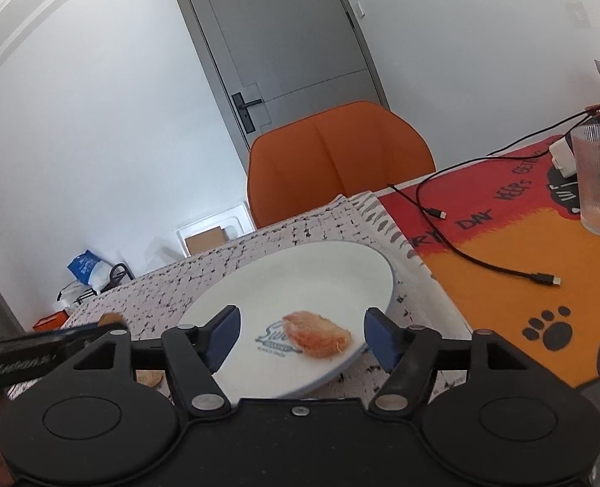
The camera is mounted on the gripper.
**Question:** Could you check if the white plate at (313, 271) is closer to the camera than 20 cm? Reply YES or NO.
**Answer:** NO

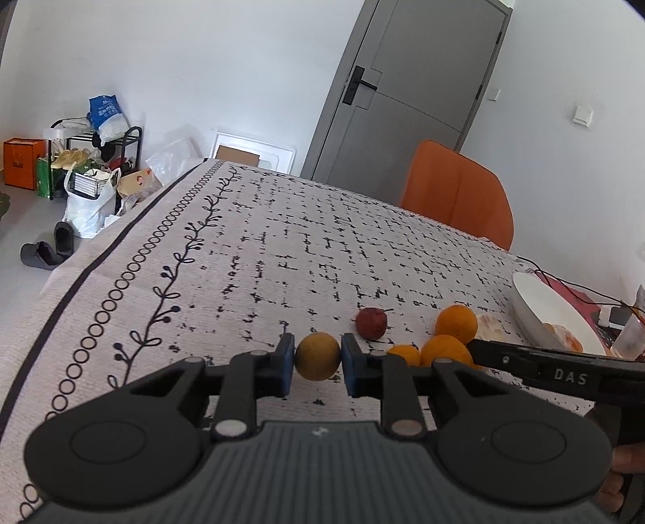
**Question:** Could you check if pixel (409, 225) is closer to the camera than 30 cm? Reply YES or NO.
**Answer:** NO

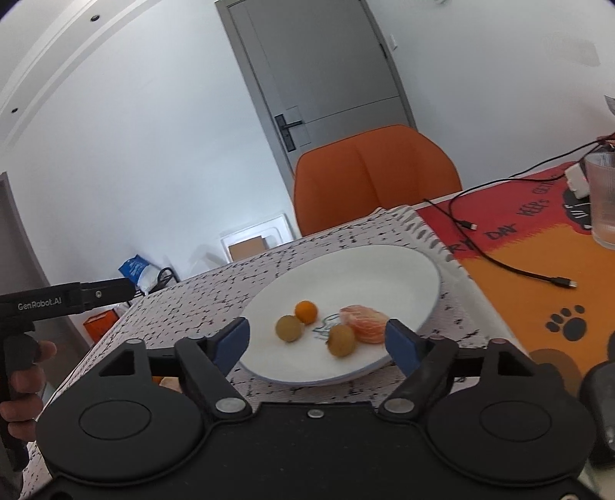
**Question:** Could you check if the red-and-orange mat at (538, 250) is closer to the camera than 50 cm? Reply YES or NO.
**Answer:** YES

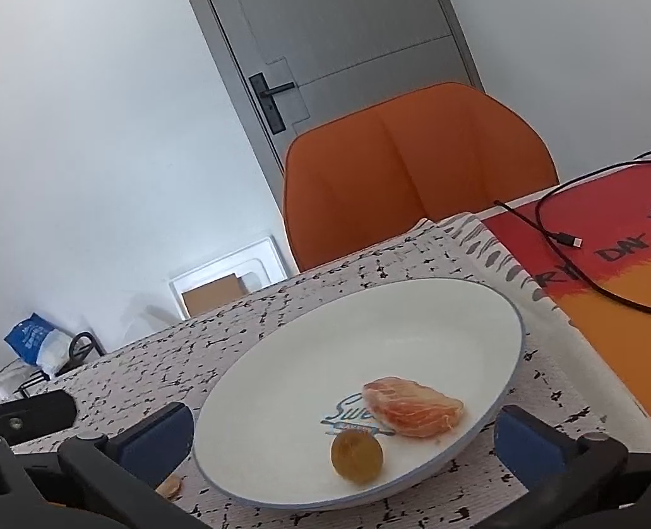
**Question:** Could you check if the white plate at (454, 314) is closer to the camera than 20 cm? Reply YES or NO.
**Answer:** NO

